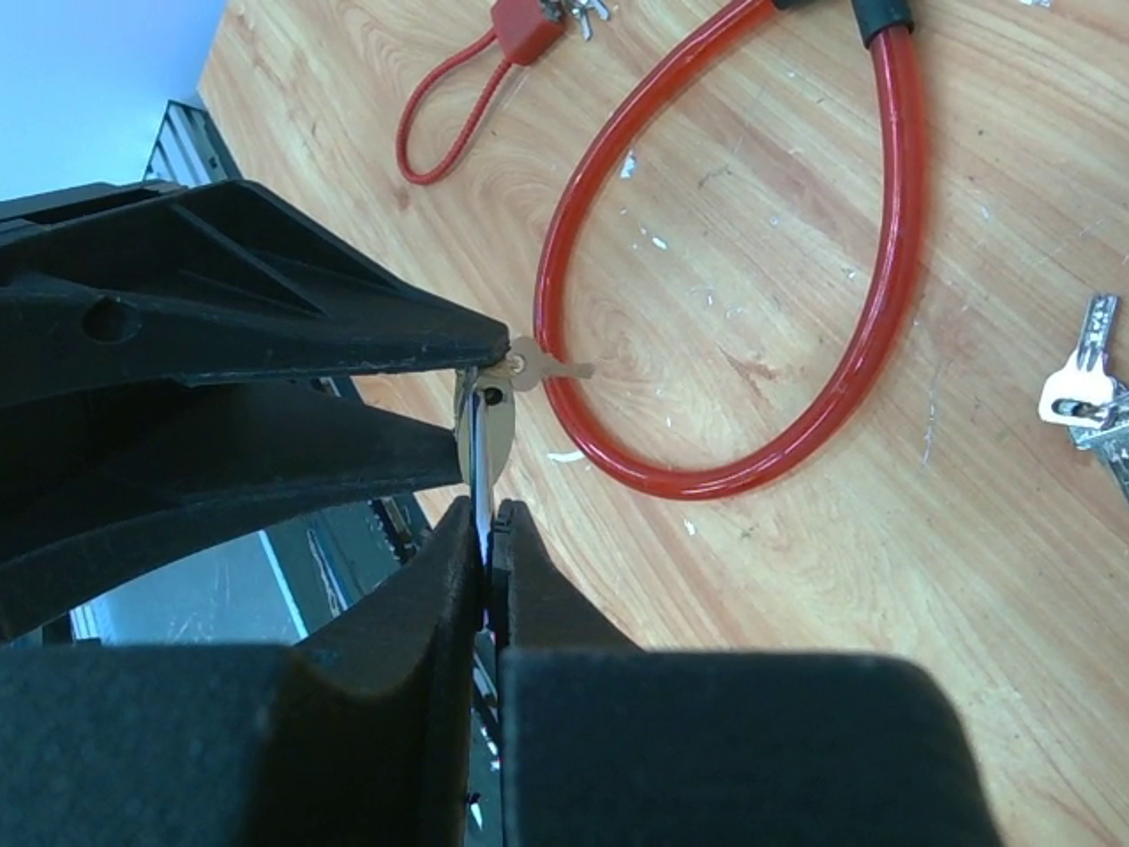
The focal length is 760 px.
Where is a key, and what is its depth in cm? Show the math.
Location: (1078, 392)
Edge pixels: (1075, 426), (1083, 319)
Apparent size = √((1083 − 1075)² + (426 − 319)²) = 107 px
Real size ≈ 3.3 cm
Depth = focal length × real size / apparent size = 760 × 3.3 / 107 = 23.4 cm
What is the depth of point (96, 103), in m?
0.702
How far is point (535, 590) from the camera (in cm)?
9.8
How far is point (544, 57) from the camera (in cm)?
38.9
